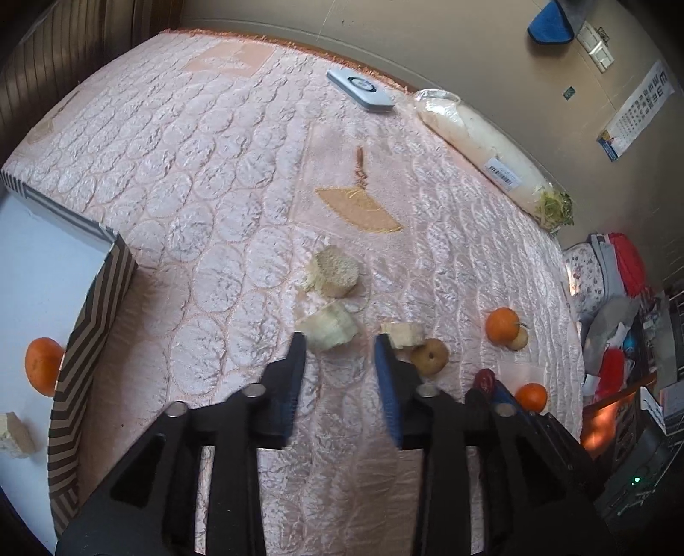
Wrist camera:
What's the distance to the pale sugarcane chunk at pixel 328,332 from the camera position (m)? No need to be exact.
0.14 m or so.
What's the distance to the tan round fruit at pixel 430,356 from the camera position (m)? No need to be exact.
That's 0.15 m.
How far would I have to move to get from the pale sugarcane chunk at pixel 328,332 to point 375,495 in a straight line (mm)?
About 112 mm, straight-line.
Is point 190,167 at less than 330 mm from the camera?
Yes
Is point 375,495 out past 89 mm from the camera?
Yes
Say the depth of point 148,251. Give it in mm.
It's about 131 mm away.
